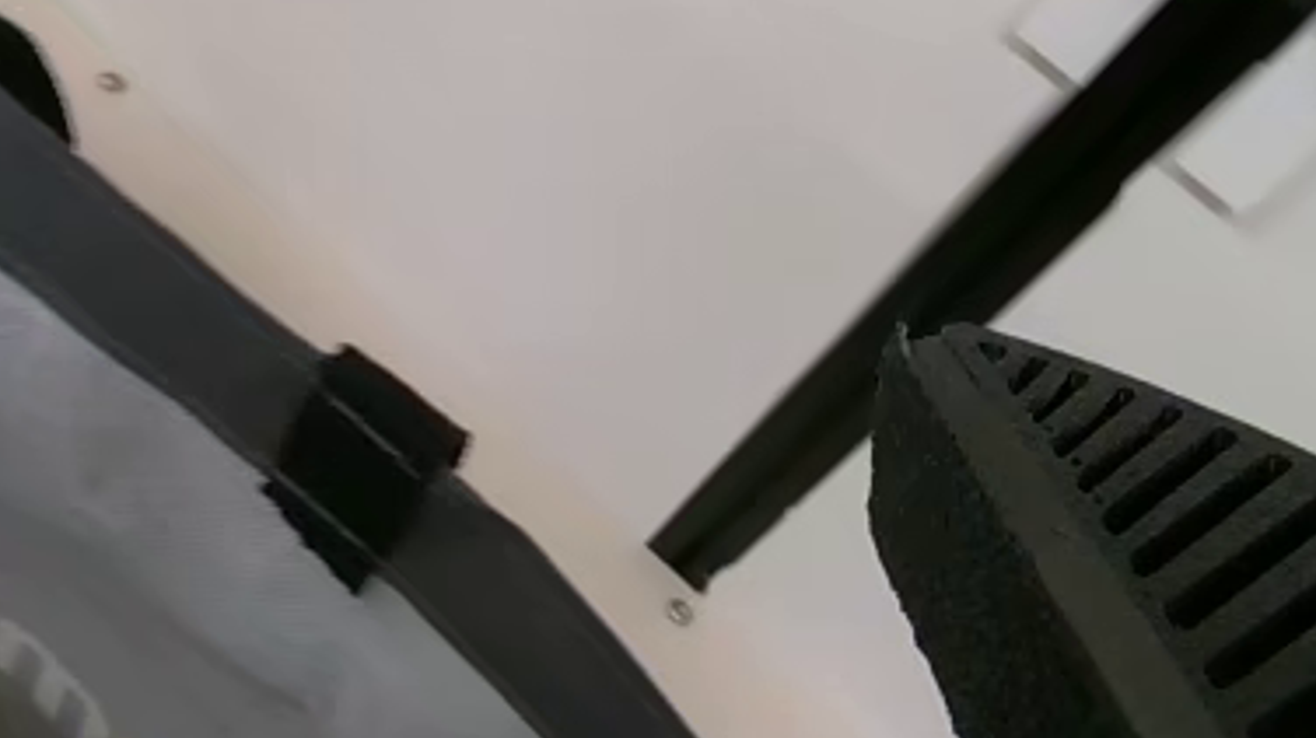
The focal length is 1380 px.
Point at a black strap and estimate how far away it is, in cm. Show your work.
Location: (369, 442)
Endpoints: (294, 424), (415, 514)
Span in pixels = √((415 - 294)² + (514 - 424)²) = 151 px
Physical span ≈ 2.5 cm
Distance = focal length × physical span / span in pixels = 1380 × 2.5 / 151 = 22.8 cm
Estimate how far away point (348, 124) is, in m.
0.725
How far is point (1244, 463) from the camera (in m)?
0.087
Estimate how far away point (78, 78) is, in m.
0.788
